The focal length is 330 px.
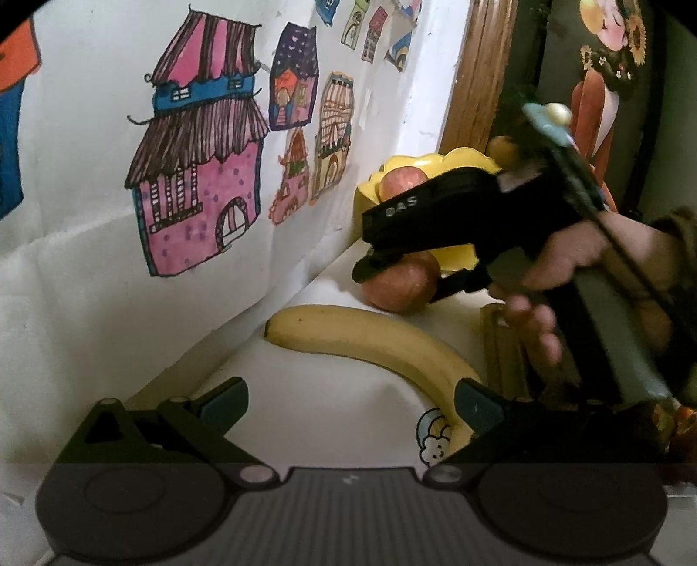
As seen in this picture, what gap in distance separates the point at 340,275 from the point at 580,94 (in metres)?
0.904

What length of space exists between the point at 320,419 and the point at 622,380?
16.5 cm

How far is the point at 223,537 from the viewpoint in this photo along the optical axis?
0.133 feet

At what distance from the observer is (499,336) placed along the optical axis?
27.9cm

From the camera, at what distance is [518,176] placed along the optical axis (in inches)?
5.69

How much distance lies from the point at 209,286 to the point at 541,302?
17.7cm

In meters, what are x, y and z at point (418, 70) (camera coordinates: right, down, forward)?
(0.112, -0.395, 0.429)

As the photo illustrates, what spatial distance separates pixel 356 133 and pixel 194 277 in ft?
0.745

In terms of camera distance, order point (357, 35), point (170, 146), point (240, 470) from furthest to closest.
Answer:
point (357, 35) → point (170, 146) → point (240, 470)

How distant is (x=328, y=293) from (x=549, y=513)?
255 millimetres

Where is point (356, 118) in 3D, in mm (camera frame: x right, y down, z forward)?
(5, -178, 271)

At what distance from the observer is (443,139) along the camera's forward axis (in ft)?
1.580

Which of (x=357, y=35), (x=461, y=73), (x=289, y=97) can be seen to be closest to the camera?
(x=289, y=97)

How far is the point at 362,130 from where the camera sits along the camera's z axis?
0.979 feet

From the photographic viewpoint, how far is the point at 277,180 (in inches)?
6.69

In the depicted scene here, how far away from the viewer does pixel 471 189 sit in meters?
0.159

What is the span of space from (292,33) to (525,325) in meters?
0.206

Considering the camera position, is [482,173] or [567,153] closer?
[567,153]

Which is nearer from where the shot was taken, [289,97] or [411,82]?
[289,97]

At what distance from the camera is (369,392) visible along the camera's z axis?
0.201 metres

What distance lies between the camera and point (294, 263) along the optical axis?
244 mm

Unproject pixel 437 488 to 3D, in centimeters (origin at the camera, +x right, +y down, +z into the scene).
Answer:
(1.7, 3.7, 5.6)

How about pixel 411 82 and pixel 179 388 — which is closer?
pixel 179 388
